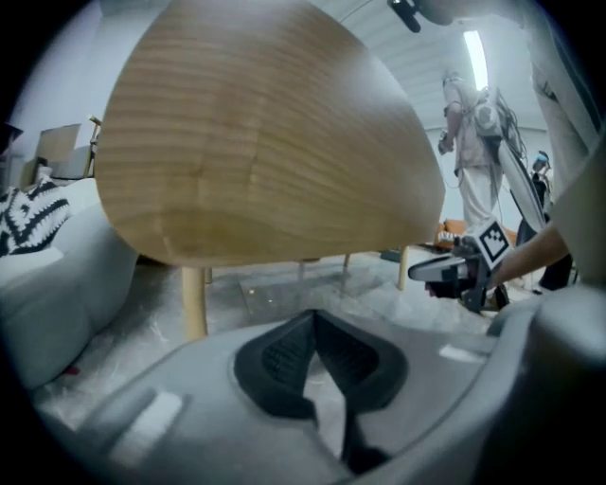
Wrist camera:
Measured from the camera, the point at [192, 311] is 155 mm away.
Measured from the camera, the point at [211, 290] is 452 mm away.
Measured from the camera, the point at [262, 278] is 618 mm away.
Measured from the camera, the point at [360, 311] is 469 mm away.
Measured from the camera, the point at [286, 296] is 515 mm away.
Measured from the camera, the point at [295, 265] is 837 mm away.
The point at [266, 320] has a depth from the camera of 372 mm.
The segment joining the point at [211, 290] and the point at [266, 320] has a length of 254 mm.
